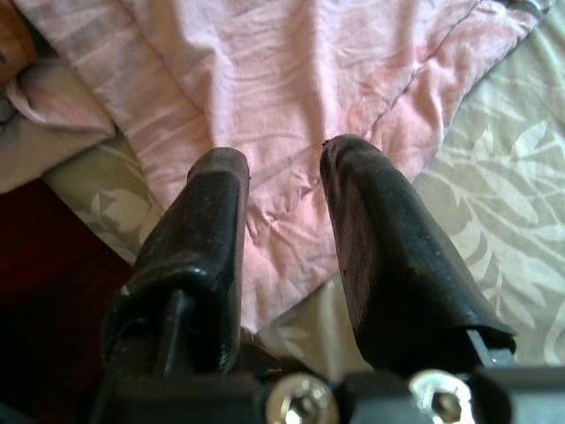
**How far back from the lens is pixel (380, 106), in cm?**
Somewhere near 22.8 centimetres.

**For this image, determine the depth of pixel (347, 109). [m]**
Close to 0.226 metres.

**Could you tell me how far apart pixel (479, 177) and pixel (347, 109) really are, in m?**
Roughly 0.095 metres in a straight line.

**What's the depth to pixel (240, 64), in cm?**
That's 23.1 centimetres.

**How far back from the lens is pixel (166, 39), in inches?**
It's roughly 8.9 inches from the lens.

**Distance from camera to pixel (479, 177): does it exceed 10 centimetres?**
Yes.

